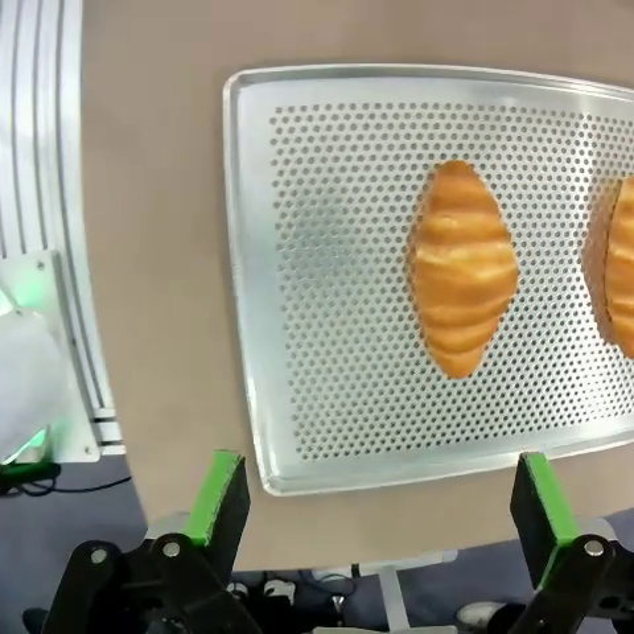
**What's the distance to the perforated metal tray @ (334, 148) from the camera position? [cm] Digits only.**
30.1

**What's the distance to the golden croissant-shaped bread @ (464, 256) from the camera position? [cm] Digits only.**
28.8

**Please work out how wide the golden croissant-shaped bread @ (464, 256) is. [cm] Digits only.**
6.9

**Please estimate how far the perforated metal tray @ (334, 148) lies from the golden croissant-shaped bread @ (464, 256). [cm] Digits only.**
11.1

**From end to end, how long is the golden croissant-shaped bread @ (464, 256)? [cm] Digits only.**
14.4

